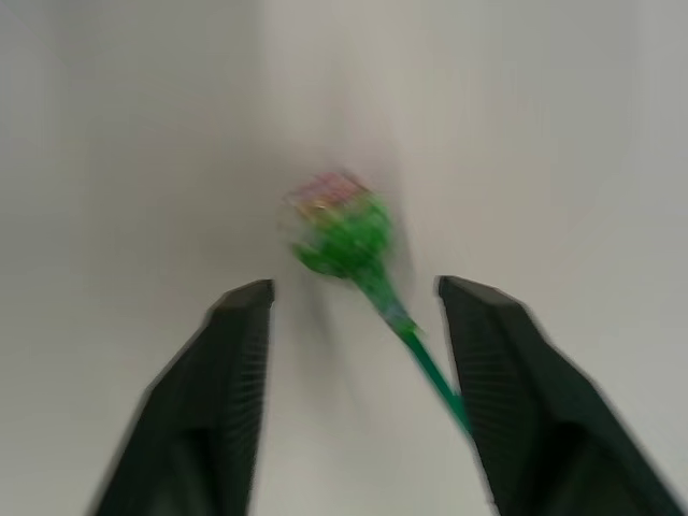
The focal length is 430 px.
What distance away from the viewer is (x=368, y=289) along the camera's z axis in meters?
0.106

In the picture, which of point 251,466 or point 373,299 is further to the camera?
point 373,299

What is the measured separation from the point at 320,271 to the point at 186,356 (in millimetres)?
43

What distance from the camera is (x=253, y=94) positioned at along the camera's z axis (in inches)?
4.32

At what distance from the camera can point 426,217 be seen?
0.385 feet

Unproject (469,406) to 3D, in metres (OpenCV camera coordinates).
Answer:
(0.026, 0.029, 0.083)

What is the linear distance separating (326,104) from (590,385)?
3.49 inches

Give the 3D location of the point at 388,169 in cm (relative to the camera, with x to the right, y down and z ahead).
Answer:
(1.4, -2.4, 11.6)

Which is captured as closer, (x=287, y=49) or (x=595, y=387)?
(x=595, y=387)

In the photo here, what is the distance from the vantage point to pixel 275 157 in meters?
0.110

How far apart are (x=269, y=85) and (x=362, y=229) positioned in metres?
0.046

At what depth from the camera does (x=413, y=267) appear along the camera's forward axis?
0.377 feet

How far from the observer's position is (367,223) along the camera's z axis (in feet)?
0.337

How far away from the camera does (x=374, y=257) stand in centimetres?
10.5

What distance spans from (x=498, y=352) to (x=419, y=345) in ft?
0.116

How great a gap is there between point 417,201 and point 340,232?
29mm

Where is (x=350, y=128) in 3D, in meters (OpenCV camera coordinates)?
(0.003, -0.035, 0.115)

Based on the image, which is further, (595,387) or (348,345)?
(348,345)

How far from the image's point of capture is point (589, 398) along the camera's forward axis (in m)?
0.064

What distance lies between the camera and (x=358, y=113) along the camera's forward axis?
116 mm

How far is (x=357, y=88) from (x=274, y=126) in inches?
1.01
